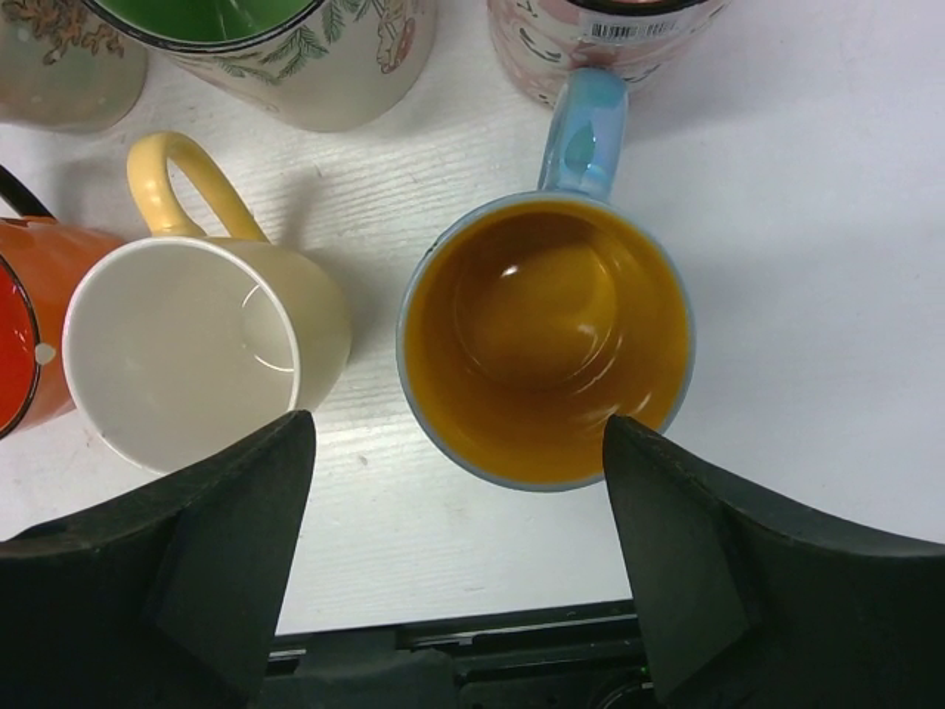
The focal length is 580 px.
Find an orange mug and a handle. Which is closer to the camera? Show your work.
Orange mug: at (47, 257), depth ≈ 22.0 cm
Handle: at (585, 133), depth ≈ 16.6 cm
Comparison: 16.6 < 22.0
Answer: handle
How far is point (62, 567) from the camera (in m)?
0.06
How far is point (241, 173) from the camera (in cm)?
27.4
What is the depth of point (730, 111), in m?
0.25
